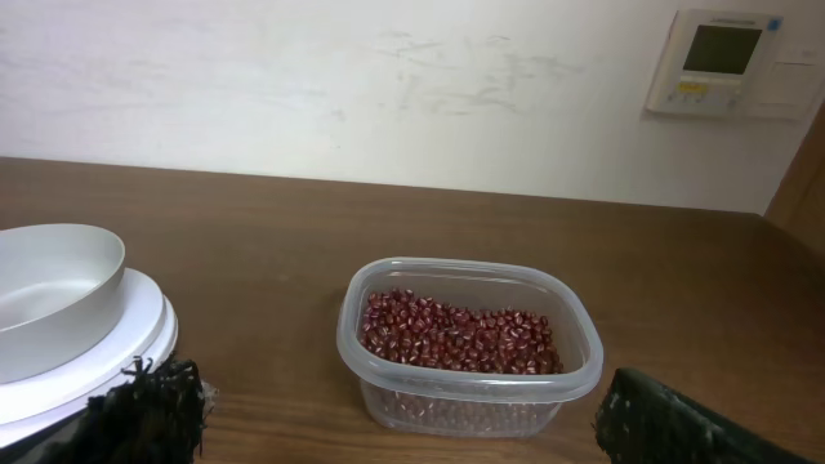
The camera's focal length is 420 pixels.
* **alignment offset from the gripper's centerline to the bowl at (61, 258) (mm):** left by 255, down by 72
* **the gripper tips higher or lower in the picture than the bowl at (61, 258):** lower
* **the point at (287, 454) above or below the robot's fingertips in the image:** below
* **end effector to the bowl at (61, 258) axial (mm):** 193
